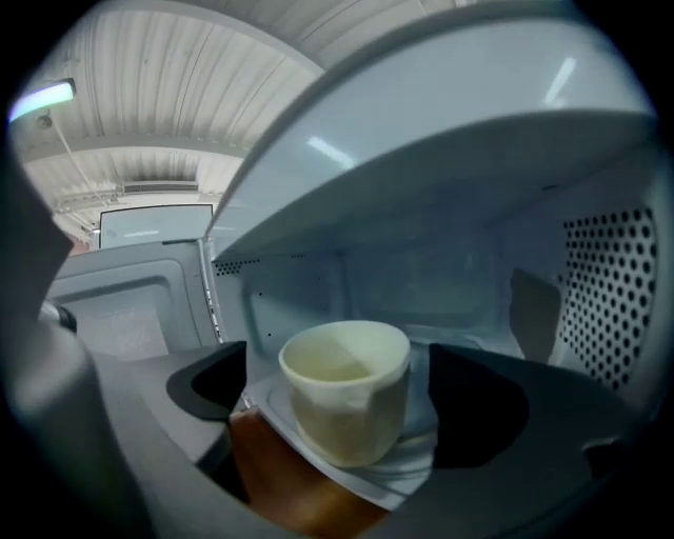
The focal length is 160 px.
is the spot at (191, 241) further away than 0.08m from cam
yes
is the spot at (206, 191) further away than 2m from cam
yes
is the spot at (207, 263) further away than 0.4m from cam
no
